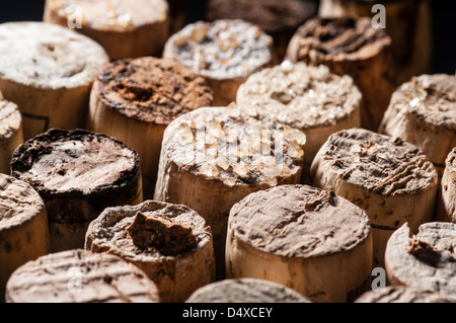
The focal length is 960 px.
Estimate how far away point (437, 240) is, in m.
0.144
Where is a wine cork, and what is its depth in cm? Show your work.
Position in the image: (226, 163)
Opposite edges: (155, 193), (299, 131)
Apparent span = √((299 − 155)² + (193 − 131)²) = 157 px
Actual span ≈ 2.6 cm
Depth = focal length × actual span ÷ apparent span = 960 × 2.6 ÷ 157 = 15.9 cm
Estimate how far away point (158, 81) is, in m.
0.181
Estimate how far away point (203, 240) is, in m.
0.143
